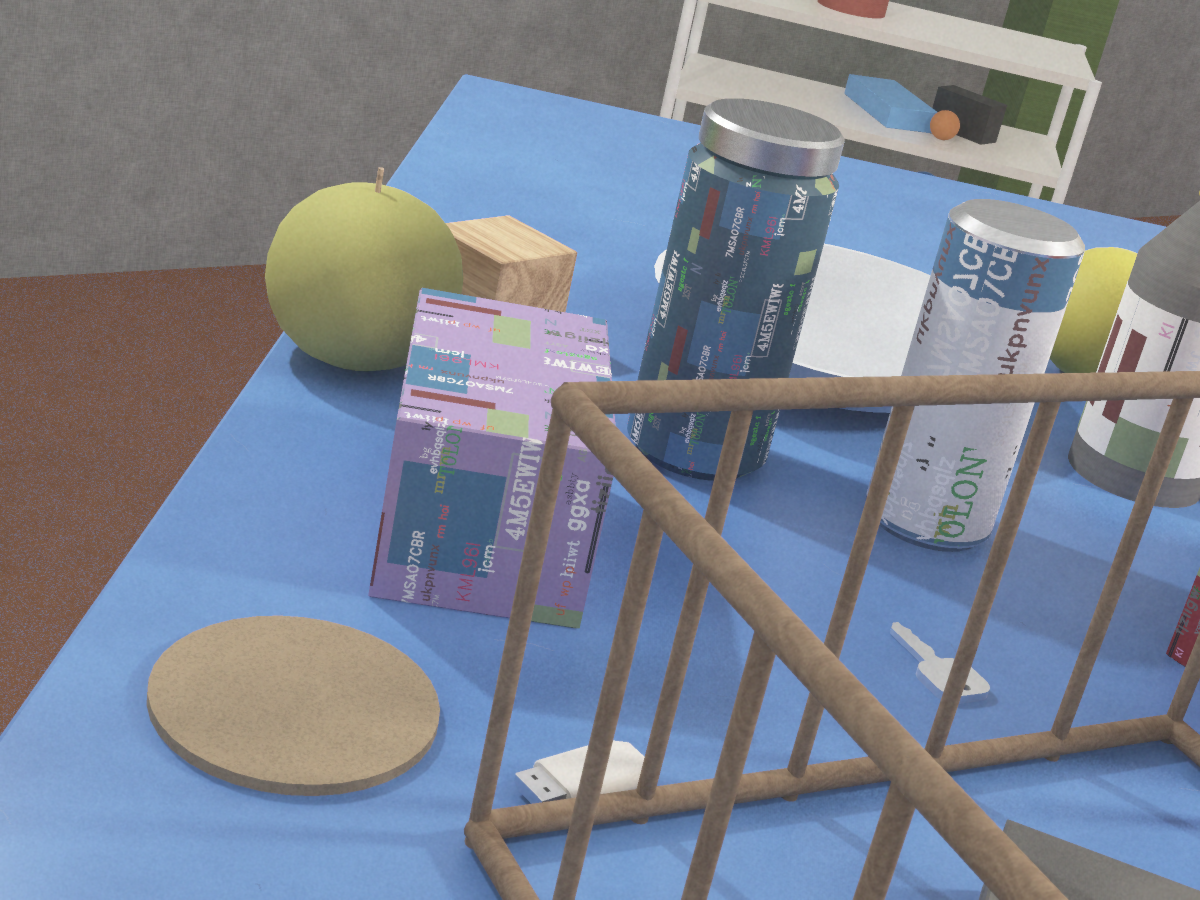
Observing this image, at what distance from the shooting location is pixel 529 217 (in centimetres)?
99.0

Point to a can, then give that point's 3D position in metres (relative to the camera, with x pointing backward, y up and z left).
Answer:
[978,330], at (-0.673, 0.045, -0.143)

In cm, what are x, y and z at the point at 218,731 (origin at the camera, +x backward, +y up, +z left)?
(-51.2, -8.1, 11.0)

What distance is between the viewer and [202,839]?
475mm

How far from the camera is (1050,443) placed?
842mm

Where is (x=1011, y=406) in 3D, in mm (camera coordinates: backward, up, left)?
(-687, 17, -159)

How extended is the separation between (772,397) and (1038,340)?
250 mm

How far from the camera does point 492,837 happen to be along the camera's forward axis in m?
0.484

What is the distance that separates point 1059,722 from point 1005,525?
94 mm

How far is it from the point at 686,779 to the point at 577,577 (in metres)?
0.087

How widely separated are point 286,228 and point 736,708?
0.424 metres

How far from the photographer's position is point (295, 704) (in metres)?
0.531

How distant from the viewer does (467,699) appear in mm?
558

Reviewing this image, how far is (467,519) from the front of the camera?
1.929 ft

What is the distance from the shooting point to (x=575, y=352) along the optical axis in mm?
649

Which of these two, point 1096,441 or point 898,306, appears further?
point 898,306

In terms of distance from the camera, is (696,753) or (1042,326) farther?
(1042,326)

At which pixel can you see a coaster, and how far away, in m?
(292, 705), 0.530 m
